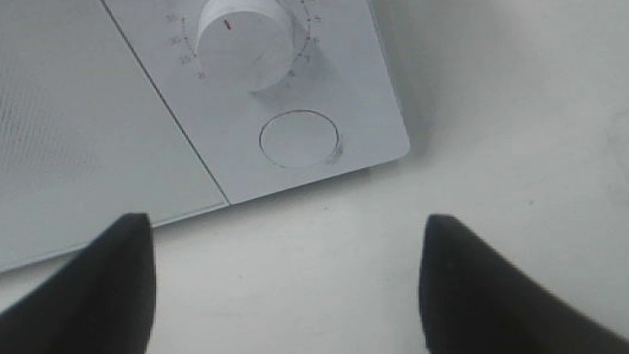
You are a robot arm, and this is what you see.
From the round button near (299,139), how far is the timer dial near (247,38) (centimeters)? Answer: Approximately 7.0 cm
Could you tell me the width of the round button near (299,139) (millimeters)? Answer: Approximately 37 mm
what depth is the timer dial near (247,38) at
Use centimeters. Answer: Approximately 21.4 cm
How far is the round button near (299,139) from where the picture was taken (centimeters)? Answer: Approximately 26.8 cm
